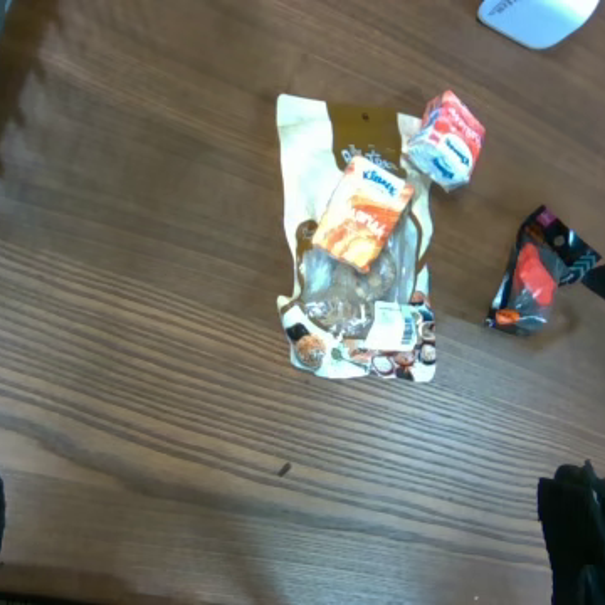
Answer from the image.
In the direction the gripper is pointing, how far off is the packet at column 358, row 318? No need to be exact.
12 in ahead.
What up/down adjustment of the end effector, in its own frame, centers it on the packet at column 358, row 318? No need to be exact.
Move 5 in down.
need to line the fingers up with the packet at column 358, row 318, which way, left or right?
I'd say right.
